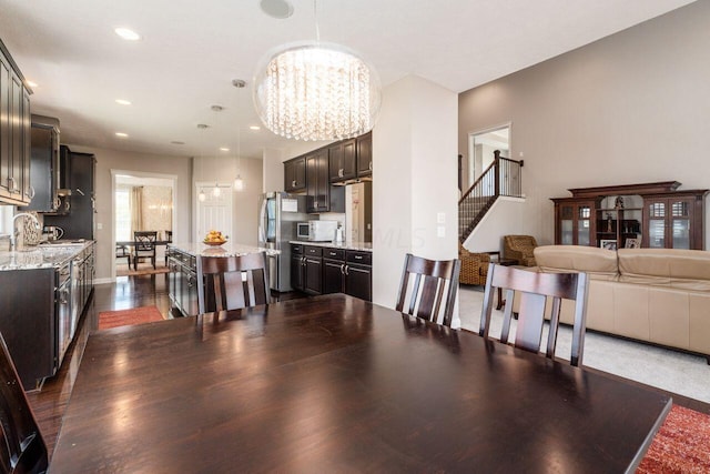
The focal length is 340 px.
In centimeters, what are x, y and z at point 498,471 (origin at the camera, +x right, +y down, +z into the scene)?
(27, 44, 65)

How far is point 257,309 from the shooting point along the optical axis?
5.92 ft

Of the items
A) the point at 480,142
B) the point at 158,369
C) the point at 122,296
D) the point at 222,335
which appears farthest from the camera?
the point at 480,142

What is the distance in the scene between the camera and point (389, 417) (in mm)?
825

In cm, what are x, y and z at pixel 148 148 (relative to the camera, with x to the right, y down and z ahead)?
(-406, -174, 671)

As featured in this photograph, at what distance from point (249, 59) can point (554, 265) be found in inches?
145

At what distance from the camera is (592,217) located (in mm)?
7121

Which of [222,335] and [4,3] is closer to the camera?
[222,335]

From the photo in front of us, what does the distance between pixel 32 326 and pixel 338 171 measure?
146 inches

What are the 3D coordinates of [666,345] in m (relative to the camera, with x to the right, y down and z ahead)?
(2.74, 0.96, 3.01)

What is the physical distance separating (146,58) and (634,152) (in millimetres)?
8404

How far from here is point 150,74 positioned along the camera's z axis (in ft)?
11.4

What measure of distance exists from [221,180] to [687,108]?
359 inches

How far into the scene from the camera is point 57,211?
5.55m

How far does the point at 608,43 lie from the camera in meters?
7.29

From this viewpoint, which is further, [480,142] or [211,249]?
[480,142]

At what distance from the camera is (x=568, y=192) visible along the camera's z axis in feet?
25.7

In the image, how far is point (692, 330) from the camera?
112 inches

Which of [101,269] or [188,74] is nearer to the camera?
[188,74]

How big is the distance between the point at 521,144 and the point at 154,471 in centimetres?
988

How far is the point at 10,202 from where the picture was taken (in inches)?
114

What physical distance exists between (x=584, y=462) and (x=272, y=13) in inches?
115

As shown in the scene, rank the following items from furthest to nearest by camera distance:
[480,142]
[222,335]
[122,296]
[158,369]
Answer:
[480,142] > [122,296] > [222,335] > [158,369]
